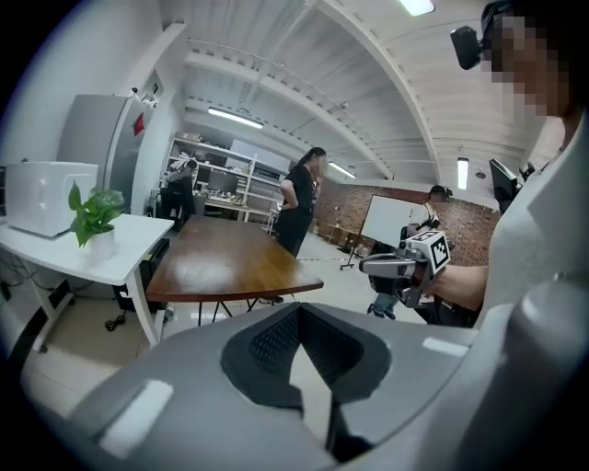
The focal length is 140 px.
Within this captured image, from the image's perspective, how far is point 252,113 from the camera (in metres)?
2.655

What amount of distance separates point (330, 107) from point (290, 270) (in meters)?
2.920

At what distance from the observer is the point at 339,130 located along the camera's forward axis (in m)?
2.401

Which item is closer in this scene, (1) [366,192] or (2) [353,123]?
(2) [353,123]

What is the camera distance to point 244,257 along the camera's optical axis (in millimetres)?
631

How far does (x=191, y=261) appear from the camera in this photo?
0.437 meters

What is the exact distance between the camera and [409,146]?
2.194 metres

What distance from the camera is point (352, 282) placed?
253.7 cm

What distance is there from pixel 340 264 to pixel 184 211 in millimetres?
3242

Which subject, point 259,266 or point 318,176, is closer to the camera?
point 259,266

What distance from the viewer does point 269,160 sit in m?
4.289

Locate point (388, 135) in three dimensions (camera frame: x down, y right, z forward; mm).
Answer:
(-2026, 1804, 2186)

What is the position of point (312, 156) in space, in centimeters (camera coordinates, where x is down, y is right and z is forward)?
(-72.4, 11.7, 118.2)

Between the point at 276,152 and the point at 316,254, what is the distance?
3.323 m

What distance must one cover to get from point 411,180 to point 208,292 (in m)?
5.337

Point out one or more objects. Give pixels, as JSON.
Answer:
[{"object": "small white pot", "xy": [98, 242]}]

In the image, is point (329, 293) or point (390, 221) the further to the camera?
point (390, 221)

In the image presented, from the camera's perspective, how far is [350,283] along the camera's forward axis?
2463 millimetres
